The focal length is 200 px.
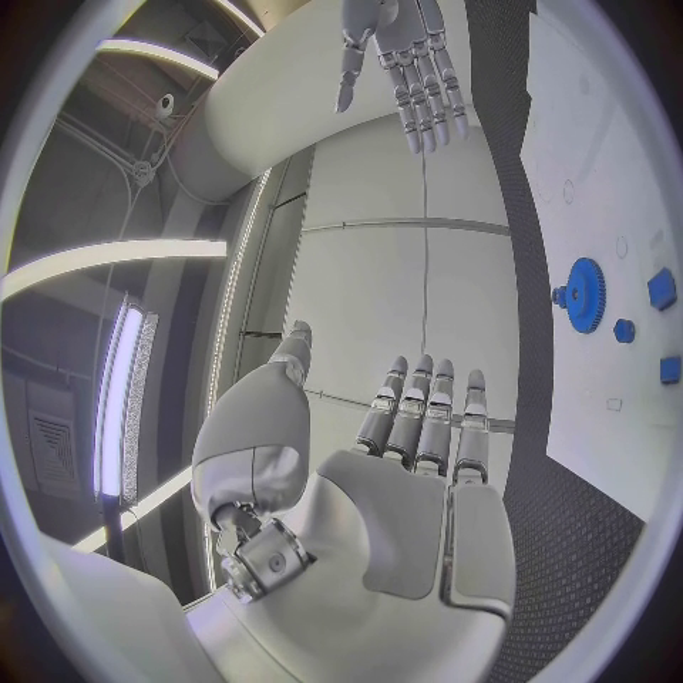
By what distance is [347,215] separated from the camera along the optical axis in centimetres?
122.9

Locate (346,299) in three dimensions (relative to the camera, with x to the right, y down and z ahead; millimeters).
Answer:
(3, -211, 1132)

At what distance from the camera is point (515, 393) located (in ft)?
2.509

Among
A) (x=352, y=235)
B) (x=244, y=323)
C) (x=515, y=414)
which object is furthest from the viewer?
(x=244, y=323)

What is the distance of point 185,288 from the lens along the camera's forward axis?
131.9 cm

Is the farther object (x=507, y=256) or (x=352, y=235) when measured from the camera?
(x=352, y=235)

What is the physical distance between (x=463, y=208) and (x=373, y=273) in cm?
65.9

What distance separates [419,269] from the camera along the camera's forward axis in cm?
99.9

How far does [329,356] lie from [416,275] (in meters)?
0.616

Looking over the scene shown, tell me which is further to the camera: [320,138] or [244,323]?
[244,323]

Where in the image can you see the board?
(604,171)

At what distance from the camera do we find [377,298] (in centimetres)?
106.3

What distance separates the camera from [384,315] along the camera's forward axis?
1.036 meters

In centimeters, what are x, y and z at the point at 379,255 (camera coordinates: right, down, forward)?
(19.8, -42.3, 109.5)

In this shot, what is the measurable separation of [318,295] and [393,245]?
0.529 m

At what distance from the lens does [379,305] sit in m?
1.055

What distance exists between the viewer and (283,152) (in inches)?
49.08

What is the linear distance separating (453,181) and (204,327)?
82.04 inches

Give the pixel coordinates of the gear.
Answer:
(584, 295)
